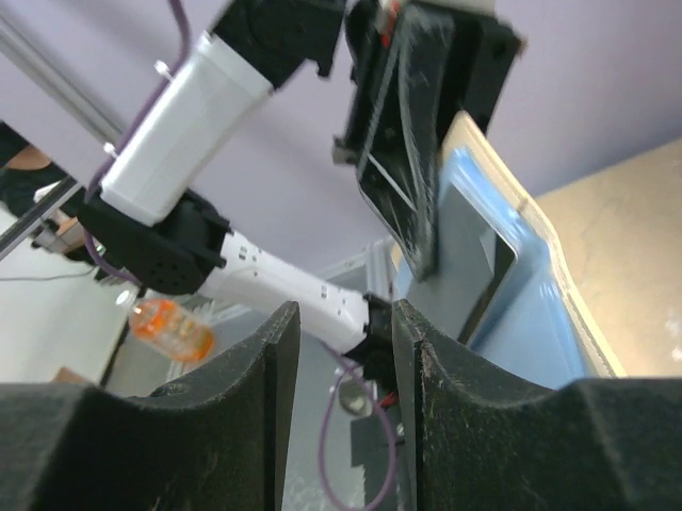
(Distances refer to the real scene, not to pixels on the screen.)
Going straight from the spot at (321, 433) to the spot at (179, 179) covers 0.441 m.
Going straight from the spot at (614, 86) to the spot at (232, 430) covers 0.729 m.
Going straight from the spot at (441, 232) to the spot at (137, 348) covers 2.943 m.
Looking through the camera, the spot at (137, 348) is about 2.711 m away.
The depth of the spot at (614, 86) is 0.601 m.
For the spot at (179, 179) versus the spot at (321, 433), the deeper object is the spot at (321, 433).
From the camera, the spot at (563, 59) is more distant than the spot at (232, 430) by 0.514 m.
